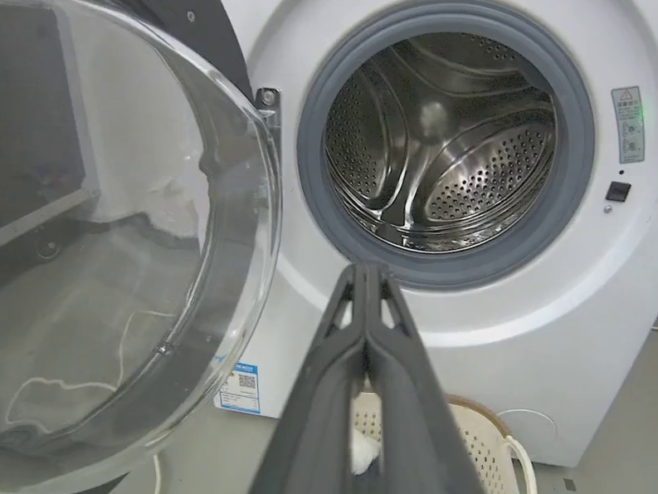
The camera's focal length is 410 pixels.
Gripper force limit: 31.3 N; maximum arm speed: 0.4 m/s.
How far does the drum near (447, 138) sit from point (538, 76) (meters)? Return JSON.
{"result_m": 0.389}
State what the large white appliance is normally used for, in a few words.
Washing clothes
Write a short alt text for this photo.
Gripper facing an open washing machine
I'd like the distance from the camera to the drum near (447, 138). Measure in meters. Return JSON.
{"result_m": 0.797}
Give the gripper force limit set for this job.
31.3 N
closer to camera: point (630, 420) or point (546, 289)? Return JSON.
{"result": "point (546, 289)"}
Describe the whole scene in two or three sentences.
A white front-loading washing machine stands with its round, clear door swung open to the left, showing an empty metal drum. A dark gripper points in from the bottom of the view. Below the machine, partly hidden by the gripper, is a cream-coloured basket with holes and some fabric inside.
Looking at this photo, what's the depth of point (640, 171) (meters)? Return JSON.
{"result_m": 0.405}
